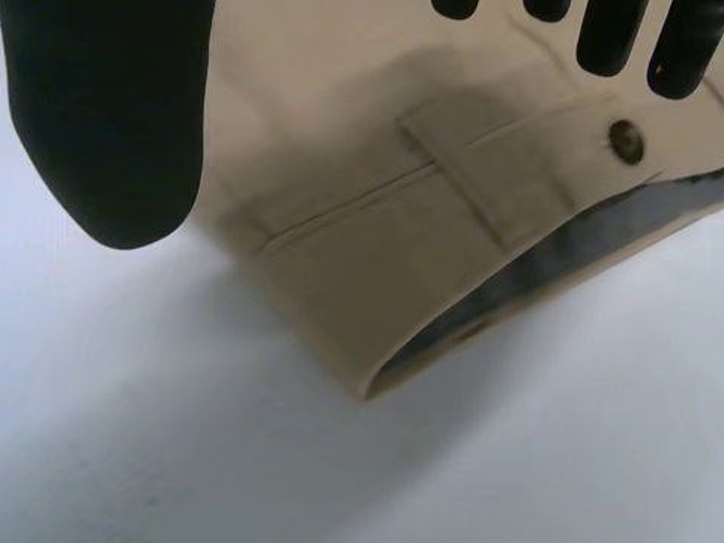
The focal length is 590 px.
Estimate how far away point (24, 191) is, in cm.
15.3
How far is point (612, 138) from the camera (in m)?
0.225
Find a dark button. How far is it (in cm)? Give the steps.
Position in the image: (627, 144)
Edge pixels: (616, 122), (637, 163)
Apparent span = √((637 - 616)² + (163 - 122)²) = 46 px
Actual span ≈ 1.8 cm
Distance = focal length × actual span / apparent span = 590 × 1.8 / 46 = 23.1 cm
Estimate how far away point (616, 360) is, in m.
0.189
